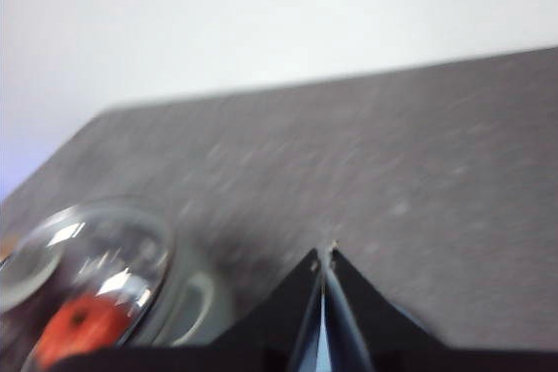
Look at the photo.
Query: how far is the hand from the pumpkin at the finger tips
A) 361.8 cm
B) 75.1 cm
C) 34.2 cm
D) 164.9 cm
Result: C
